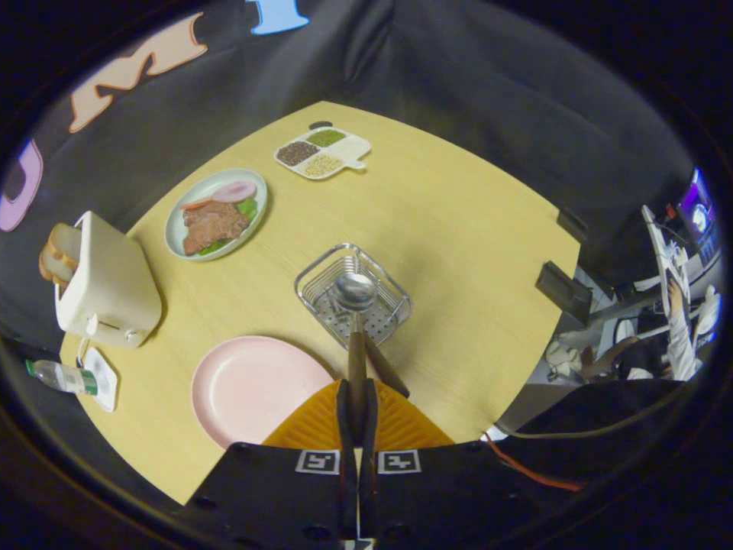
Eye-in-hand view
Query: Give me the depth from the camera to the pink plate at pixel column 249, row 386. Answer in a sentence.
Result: Measured from the camera, the pink plate at pixel column 249, row 386 is 25.5 cm away.
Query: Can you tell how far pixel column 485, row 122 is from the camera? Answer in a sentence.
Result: Measured from the camera, pixel column 485, row 122 is 51.2 cm away.
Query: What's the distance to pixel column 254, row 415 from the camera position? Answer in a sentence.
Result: Seen from the camera, pixel column 254, row 415 lies at a depth of 23.9 cm.
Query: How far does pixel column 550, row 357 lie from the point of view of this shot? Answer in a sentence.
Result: The z-distance from the camera to pixel column 550, row 357 is 81.7 cm.
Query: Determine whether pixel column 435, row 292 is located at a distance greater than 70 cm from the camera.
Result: no
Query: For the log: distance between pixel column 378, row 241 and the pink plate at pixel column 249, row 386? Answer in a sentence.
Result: The distance of pixel column 378, row 241 from the pink plate at pixel column 249, row 386 is about 28.5 cm.
